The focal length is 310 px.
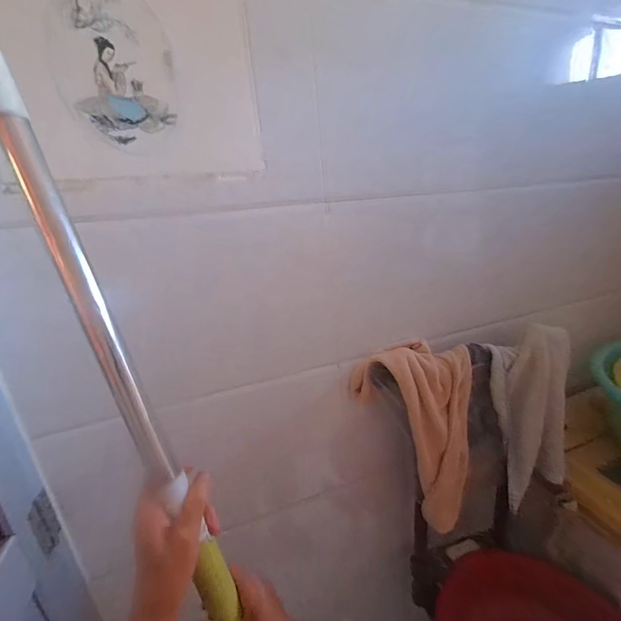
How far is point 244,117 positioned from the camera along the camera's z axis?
43.9 cm

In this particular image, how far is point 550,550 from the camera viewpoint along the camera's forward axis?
751mm

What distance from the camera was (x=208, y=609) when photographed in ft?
0.950

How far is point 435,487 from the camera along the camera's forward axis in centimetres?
60.8

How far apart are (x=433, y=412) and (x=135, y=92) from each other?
2.241 ft

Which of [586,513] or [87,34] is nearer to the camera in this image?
[87,34]

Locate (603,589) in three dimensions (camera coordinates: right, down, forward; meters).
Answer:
(0.642, 0.612, 0.672)

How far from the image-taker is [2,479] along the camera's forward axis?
0.398 m

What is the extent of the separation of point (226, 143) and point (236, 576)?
0.528m

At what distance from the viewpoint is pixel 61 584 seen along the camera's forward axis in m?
0.470

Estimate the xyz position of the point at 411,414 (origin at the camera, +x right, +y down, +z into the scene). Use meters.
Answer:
(0.187, 0.192, 0.568)

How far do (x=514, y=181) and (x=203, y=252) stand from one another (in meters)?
0.855

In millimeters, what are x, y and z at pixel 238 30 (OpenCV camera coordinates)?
(-98, -378, 413)

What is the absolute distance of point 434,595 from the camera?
741 millimetres

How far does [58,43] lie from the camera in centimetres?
35.2

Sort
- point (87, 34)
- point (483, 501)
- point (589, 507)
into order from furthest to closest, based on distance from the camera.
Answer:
point (483, 501) → point (589, 507) → point (87, 34)

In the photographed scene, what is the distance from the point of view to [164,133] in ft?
1.361

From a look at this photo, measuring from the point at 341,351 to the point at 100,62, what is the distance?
0.553 m

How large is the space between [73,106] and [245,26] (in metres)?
0.245

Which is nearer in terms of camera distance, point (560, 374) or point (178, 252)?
point (178, 252)

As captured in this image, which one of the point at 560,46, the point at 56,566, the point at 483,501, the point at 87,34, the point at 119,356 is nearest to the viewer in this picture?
the point at 119,356

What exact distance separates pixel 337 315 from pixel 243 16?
0.473 metres

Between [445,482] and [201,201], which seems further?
[445,482]
